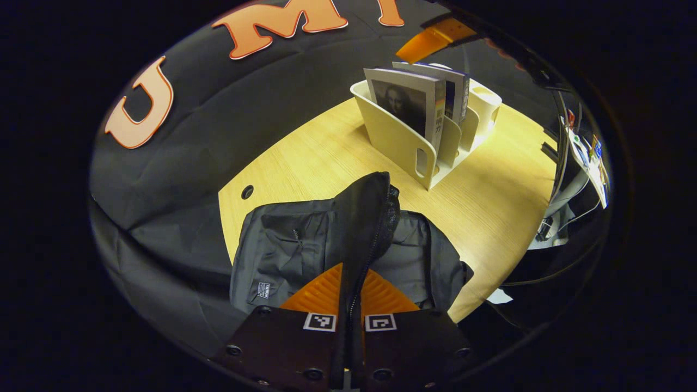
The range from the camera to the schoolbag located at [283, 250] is 31 cm.
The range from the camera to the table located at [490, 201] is 29 cm.
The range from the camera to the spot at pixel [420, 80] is 18 cm.
